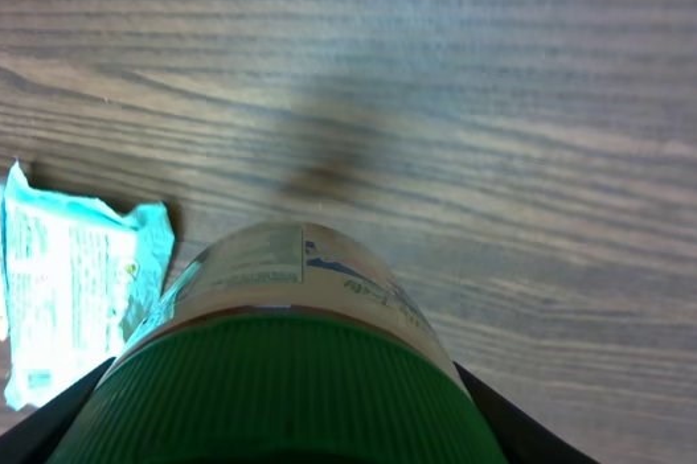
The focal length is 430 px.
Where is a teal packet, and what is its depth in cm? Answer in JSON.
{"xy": [86, 253], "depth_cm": 18.1}
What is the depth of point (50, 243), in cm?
18.4
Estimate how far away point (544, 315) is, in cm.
19.0
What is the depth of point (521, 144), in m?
0.18
